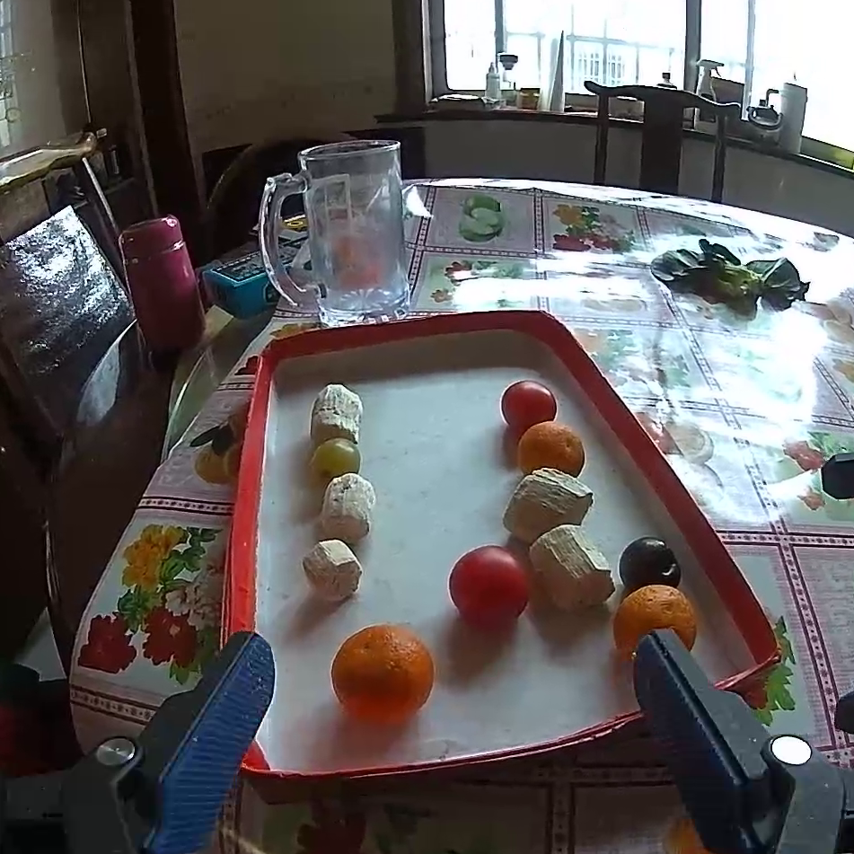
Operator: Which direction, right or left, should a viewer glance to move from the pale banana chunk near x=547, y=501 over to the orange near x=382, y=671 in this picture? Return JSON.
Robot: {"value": "left"}
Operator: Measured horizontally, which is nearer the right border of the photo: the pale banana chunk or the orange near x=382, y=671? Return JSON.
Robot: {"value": "the pale banana chunk"}
